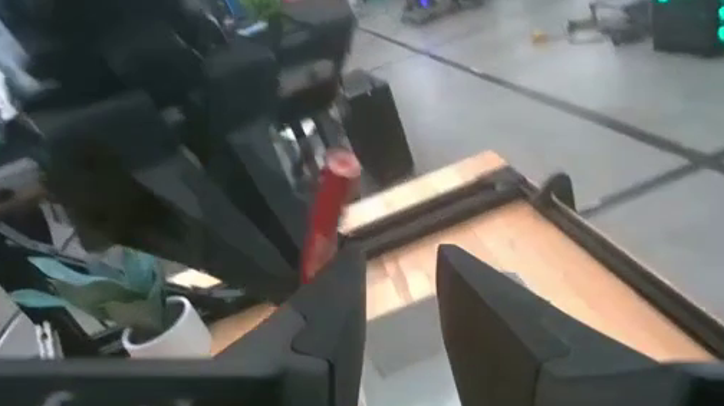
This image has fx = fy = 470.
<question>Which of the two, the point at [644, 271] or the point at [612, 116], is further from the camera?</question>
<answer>The point at [612, 116].</answer>
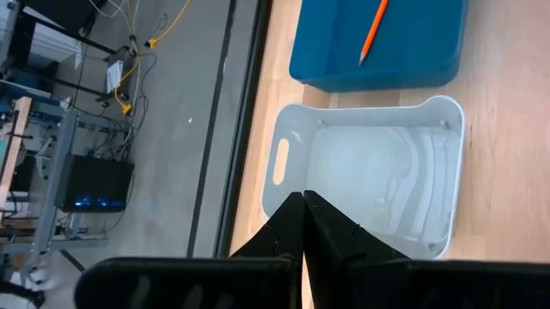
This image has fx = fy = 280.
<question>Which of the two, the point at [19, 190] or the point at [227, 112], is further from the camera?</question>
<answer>The point at [19, 190].</answer>
